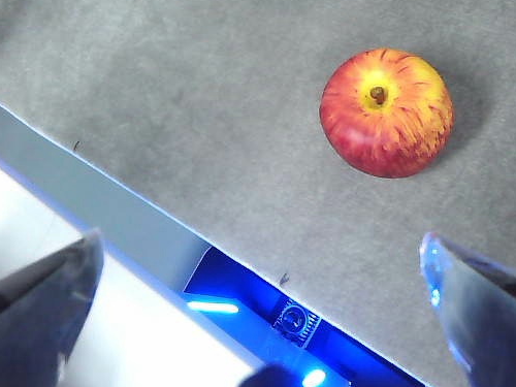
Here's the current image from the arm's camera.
**Question:** Is the apple located at (387, 113) small enough across to fit a 0.05 m opening?
**Answer:** no

